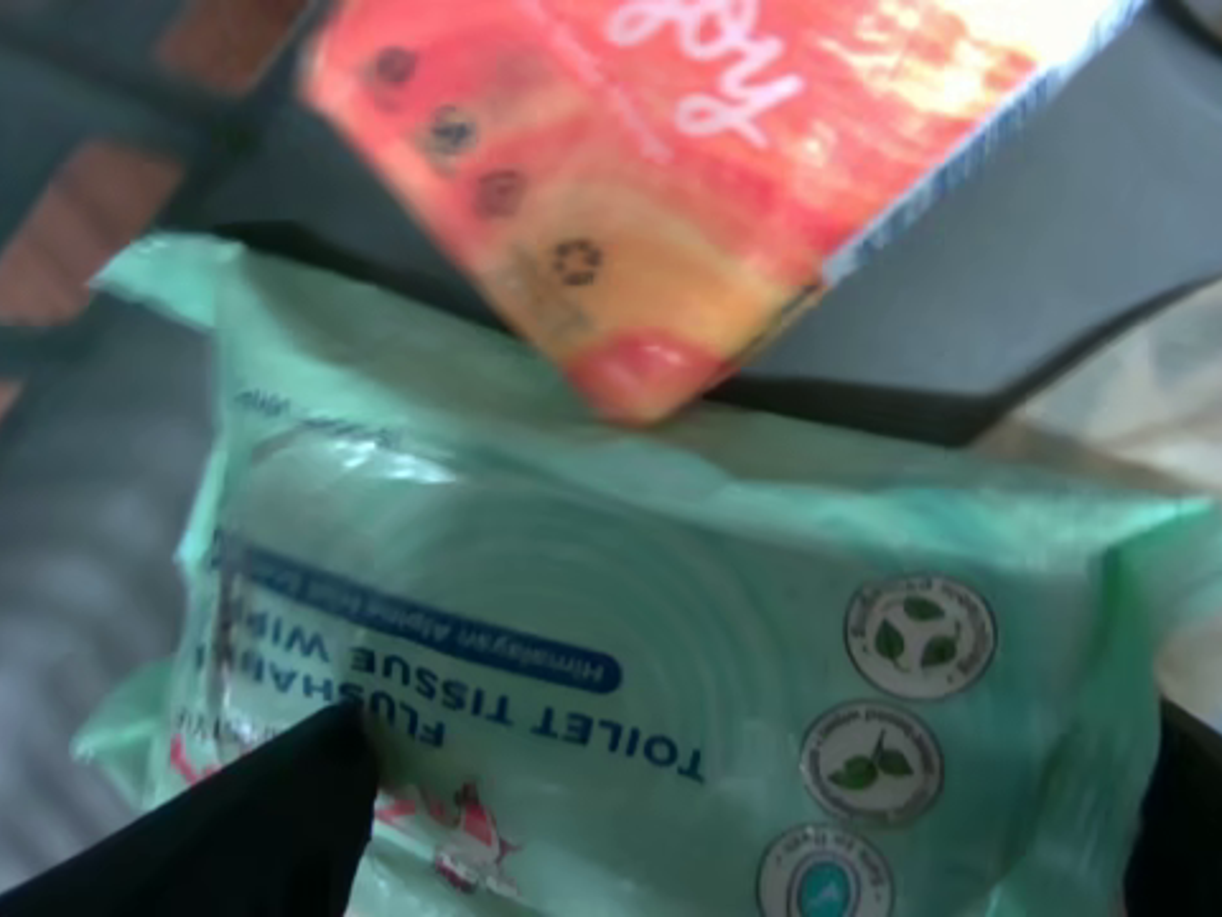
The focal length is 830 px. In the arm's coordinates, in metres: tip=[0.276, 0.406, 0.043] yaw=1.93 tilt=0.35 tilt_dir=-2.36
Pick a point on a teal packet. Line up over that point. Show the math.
Teal packet: at (737, 645)
Going straight down, the gripper lands at: (695, 753)
Offset right in the picture ≈ 0.006 m
Offset up in the picture ≈ 0.016 m
Picture right, in the arm's axes = (cos(yaw), sin(yaw)) = (cos(1.93), sin(1.93)) = (-0.352, 0.936)
Picture up, in the arm's axes = (-sin(yaw), cos(yaw)) = (-0.936, -0.352)
Move = offset right * picture right + offset up * picture up = 0.006 * (-0.352, 0.936) + 0.016 * (-0.936, -0.352) = (-0.017, 0.000) m
Goal = tip + move = (0.276, 0.406) + (-0.017, 0.000) = (0.259, 0.406) m
Length of the move = sqrt((-0.017)^2 + 0.000^2) = 0.017 m
Lined up to begin with (within 0.02 m)? 0.017 < 0.02, so yes
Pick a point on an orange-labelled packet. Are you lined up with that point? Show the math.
Orange-labelled packet: at (658, 156)
Going straight down, the gripper lands at: (695, 753)
Offset right in the picture ≈ -0.004 m
Offset up in the picture ≈ 0.067 m
Picture right, in the arm's axes = (cos(yaw), sin(yaw)) = (cos(1.93), sin(1.93)) = (-0.352, 0.936)
Picture up, in the arm's axes = (-sin(yaw), cos(yaw)) = (-0.936, -0.352)
Move = offset right * picture right + offset up * picture up = -0.004 * (-0.352, 0.936) + 0.067 * (-0.936, -0.352) = (-0.061, -0.027) m
Goal = tip + move = (0.276, 0.406) + (-0.061, -0.027) = (0.215, 0.379) m
Length of the move = sqrt((-0.061)^2 + (-0.027)^2) = 0.067 m
Lined up (within 0.02 m)? 0.067 >= 0.02, so no
